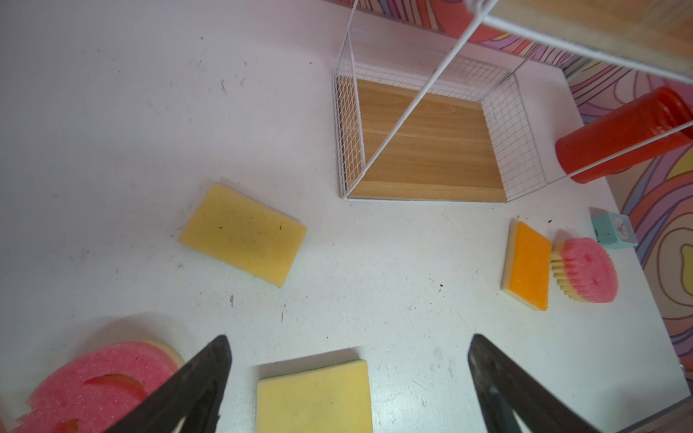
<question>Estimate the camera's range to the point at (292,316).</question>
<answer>roughly 10.7 inches</answer>
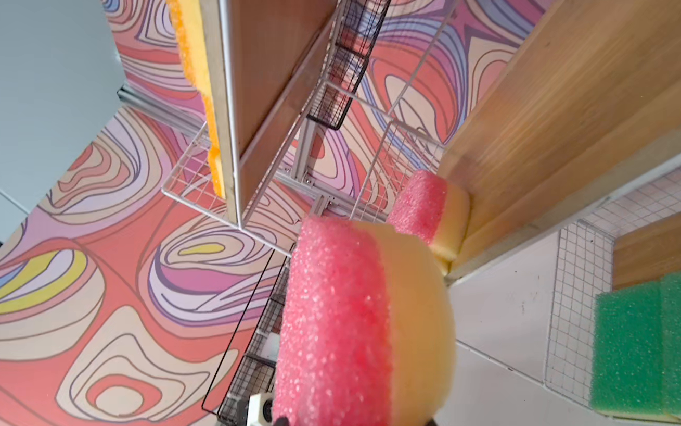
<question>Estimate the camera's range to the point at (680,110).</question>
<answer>roughly 4.4 inches</answer>
